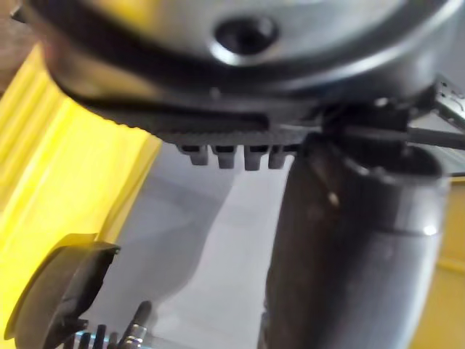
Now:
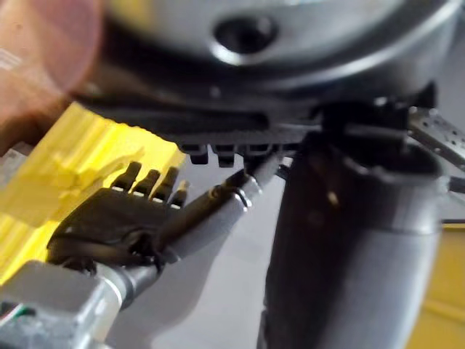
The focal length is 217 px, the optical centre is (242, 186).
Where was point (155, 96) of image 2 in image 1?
on the gripper
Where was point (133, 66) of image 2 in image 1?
on the gripper
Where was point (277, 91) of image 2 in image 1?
on the gripper
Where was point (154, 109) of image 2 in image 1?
on the gripper
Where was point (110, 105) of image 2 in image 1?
on the gripper
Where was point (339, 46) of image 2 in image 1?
on the gripper
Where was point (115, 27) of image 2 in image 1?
on the gripper
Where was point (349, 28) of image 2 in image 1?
on the gripper
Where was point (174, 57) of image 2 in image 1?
on the gripper
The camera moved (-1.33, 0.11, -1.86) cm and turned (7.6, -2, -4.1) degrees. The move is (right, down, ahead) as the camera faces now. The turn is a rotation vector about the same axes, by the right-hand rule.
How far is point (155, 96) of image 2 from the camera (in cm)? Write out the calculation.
Match in image 1: it moves with the camera, so can't triangulate
Depth by eye ~ 5.0 cm
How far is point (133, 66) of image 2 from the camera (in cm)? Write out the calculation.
Match in image 1: it moves with the camera, so can't triangulate
Depth by eye ~ 4.5 cm
